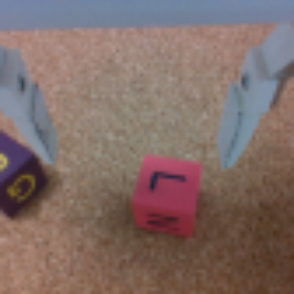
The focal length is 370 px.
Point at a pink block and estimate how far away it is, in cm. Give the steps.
Pixel: (166, 194)
Edge pixels: (159, 230), (174, 158)
Size in the image = sqrt((174 - 159)^2 + (230 - 158)^2) = 74 px
Physical size ≈ 4.3 cm
Depth = focal length * physical size / size in the image = 370 * 4.3 / 74 = 21.5 cm
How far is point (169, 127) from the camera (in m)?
0.272
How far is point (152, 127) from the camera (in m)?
0.273
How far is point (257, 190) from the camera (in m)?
0.239
